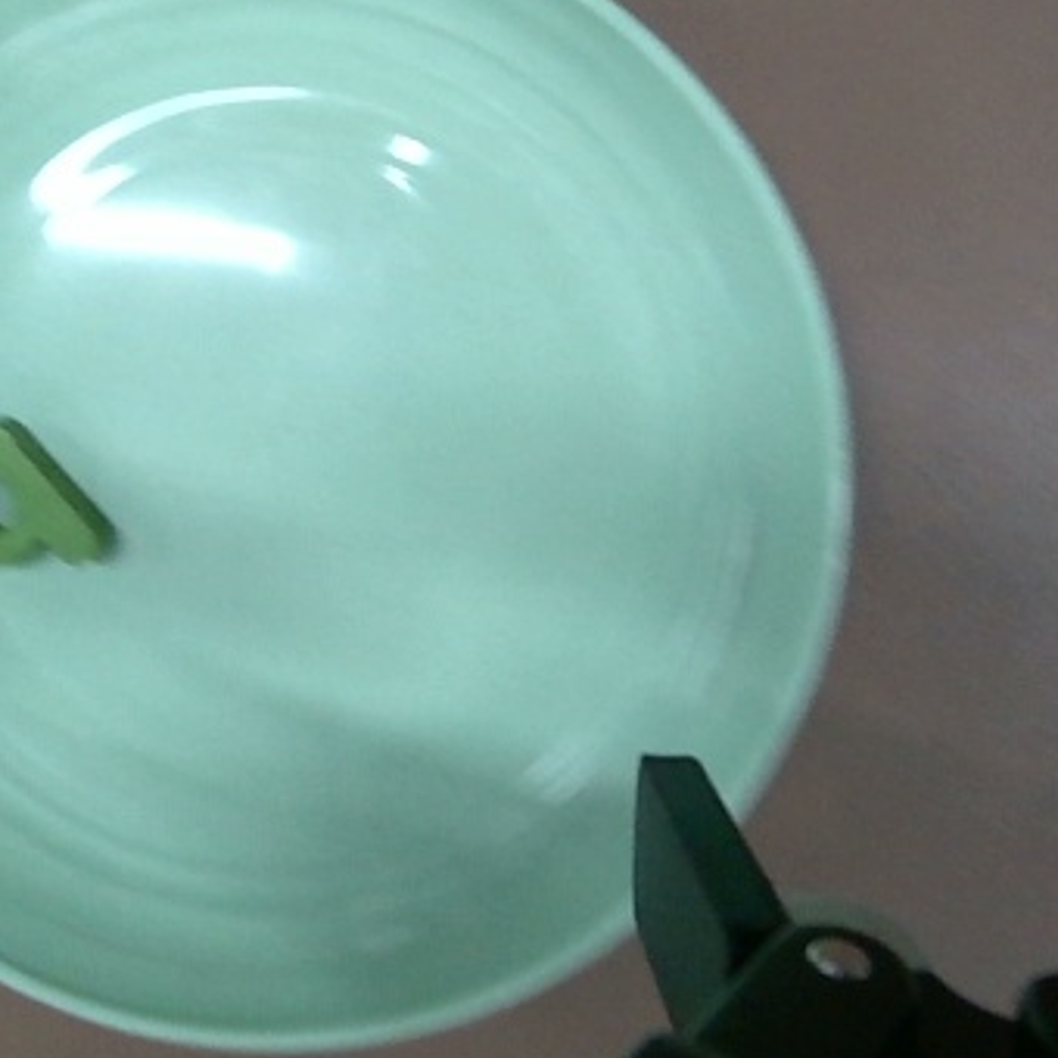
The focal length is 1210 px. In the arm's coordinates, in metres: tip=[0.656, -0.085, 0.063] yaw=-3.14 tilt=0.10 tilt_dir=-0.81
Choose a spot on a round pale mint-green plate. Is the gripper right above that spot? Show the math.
Round pale mint-green plate: at (378, 272)
Spot straight below the gripper: (323, 691)
Gap right in the image ≈ 0.012 m
Gap up in the image ≈ 0.078 m
Image right, in the arm's axes = (cos(yaw), sin(yaw)) = (cos(-3.14), sin(-3.14)) = (-1.000, -0.002)
Image up, in the arm's axes = (-sin(yaw), cos(yaw)) = (0.002, -1.000)
Move = gap right · image right + gap up · image up = 0.012 · (-1.000, -0.002) + 0.078 · (0.002, -1.000) = (-0.012, -0.078) m
Target = tip + move = (0.656, -0.085) + (-0.012, -0.078) = (0.644, -0.163) m
Length of the move = √((-0.012)² + (-0.078)²) = 0.079 m
Lined up (within 0.02 m)? 0.079 ≥ 0.02, so no
